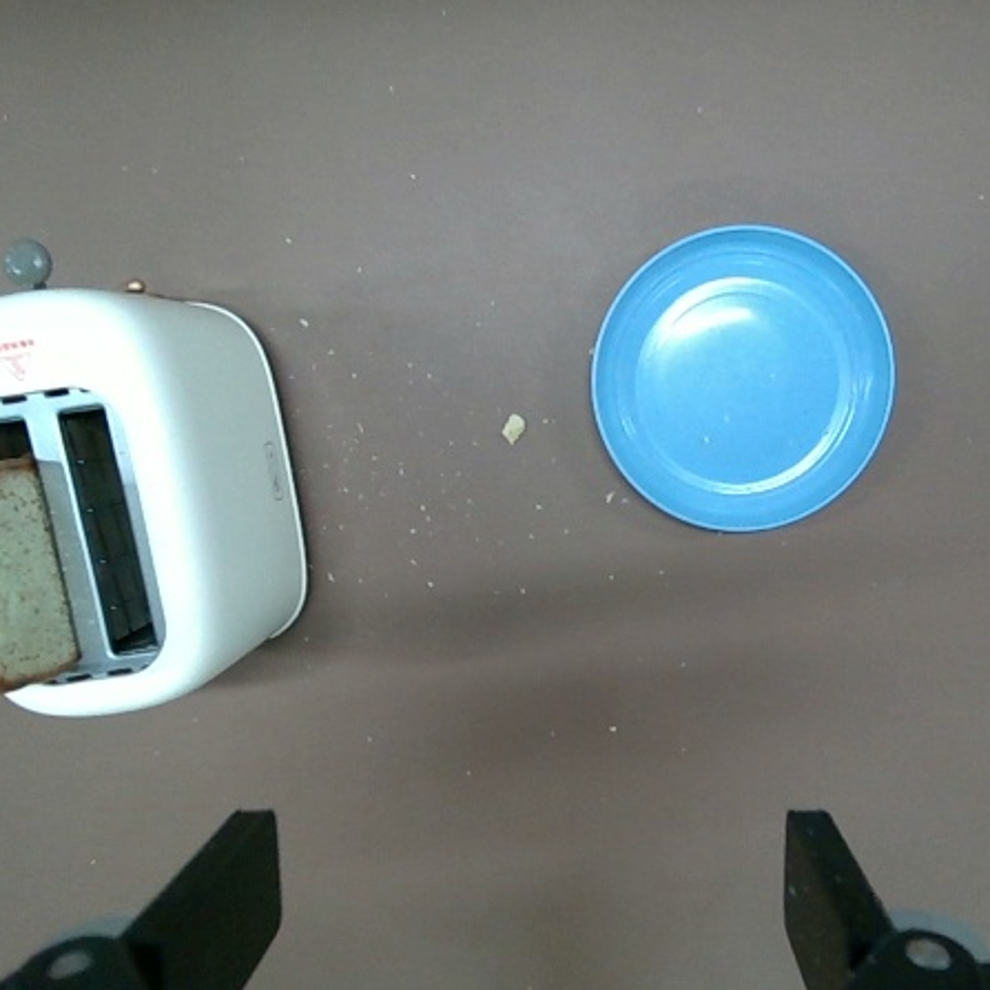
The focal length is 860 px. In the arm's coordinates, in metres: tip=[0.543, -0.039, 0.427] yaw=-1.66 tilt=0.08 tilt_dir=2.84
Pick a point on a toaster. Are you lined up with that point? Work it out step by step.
Toaster: at (207, 495)
Going straight down, the gripper lands at: (585, 492)
Gap right in the image ≈ -0.197 m
Gap up in the image ≈ 0.023 m
Image right, in the arm's axes = (cos(yaw), sin(yaw)) = (cos(-1.66), sin(-1.66)) = (-0.089, -0.996)
Image up, in the arm's axes = (-sin(yaw), cos(yaw)) = (0.996, -0.089)
Move = gap right × image right + gap up × image up = -0.197 × (-0.089, -0.996) + 0.023 × (0.996, -0.089) = (0.040, 0.194) m
Target = tip + move = (0.543, -0.039) + (0.040, 0.194) = (0.583, 0.155) m
Length of the move = √(0.040² + 0.194²) = 0.198 m
Lined up (within 0.02 m)? 0.198 ≥ 0.02, so no
